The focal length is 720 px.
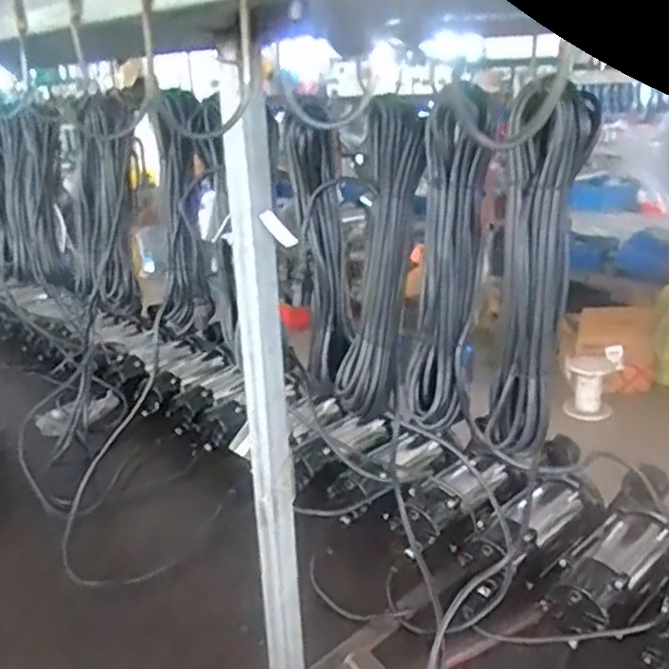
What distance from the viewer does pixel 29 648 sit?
0.925 m

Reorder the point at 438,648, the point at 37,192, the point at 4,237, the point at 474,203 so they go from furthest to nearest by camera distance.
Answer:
the point at 4,237 > the point at 37,192 > the point at 438,648 > the point at 474,203

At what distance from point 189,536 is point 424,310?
0.587m

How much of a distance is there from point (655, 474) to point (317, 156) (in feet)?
2.116

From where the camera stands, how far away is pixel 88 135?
1183mm

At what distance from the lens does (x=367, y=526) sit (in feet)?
3.745

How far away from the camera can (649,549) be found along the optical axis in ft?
3.156

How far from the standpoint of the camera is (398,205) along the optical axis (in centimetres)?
78.2

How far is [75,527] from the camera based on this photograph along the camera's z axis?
3.734 ft

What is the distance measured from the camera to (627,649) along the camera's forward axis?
0.872 m

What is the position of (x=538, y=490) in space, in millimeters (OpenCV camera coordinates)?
(307, 235, 1079)

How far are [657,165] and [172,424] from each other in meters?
1.114

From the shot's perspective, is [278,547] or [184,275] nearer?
[278,547]

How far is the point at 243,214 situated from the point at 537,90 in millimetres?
278

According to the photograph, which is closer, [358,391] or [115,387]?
[358,391]

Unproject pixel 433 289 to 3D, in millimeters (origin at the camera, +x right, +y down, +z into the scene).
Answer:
(101, -46, 735)

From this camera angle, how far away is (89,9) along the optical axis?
20.24 inches

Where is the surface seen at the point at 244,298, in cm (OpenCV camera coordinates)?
(-8.4, -3.4, 67.5)

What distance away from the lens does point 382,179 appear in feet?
2.524

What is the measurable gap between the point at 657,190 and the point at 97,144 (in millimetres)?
907

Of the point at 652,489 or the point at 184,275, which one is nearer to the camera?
the point at 652,489

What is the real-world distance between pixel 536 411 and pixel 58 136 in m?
1.053

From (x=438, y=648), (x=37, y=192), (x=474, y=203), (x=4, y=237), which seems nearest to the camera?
(x=474, y=203)
